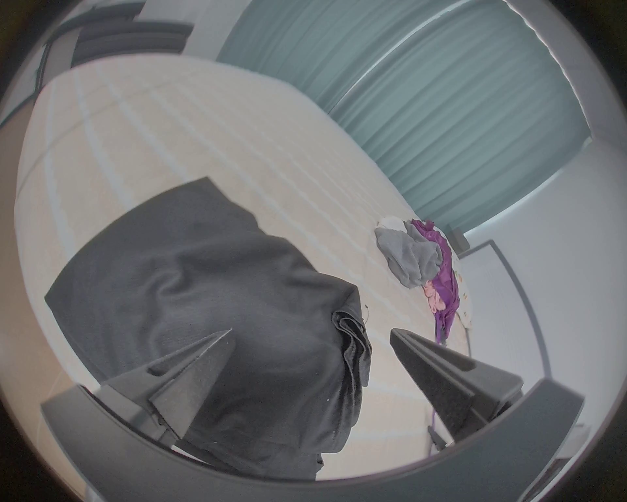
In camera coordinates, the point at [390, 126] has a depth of 110.8cm.
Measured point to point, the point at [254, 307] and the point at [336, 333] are 10.6cm apart.
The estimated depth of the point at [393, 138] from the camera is 115.6cm.
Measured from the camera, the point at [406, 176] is 130.0cm away.
